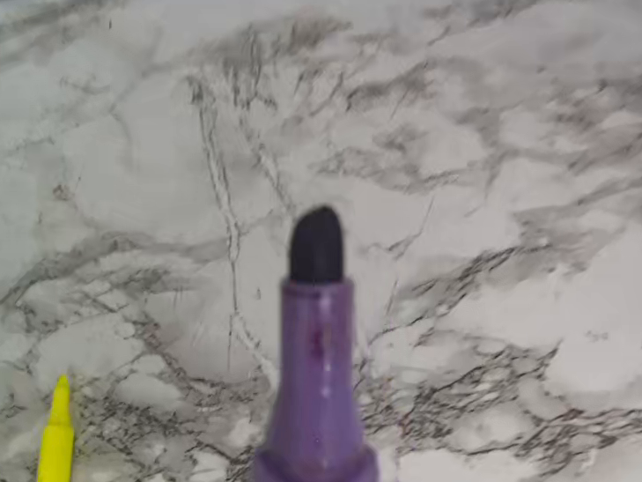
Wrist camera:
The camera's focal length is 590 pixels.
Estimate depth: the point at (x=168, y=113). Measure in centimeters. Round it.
37 cm

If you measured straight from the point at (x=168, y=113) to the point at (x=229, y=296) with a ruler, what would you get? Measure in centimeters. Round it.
12 cm

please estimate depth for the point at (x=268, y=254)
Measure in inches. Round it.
13 in

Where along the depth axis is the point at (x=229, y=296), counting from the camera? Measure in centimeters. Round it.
32 cm

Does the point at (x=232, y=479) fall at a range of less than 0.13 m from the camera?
nope

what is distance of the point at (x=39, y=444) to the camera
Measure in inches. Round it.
11 in

